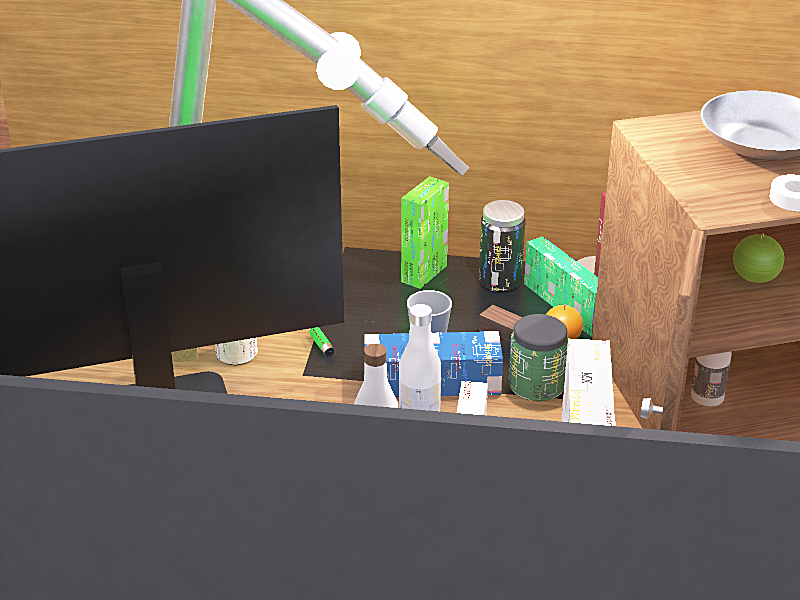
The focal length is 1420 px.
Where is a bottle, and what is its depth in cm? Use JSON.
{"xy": [710, 378], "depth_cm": 212.4}
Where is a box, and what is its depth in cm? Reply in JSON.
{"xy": [561, 280], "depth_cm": 233.9}
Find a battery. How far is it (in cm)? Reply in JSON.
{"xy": [322, 341], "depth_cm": 227.5}
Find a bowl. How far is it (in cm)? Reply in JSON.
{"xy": [755, 123], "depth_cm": 205.3}
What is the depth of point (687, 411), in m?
2.142
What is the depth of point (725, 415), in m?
2.134
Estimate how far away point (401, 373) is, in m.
2.019
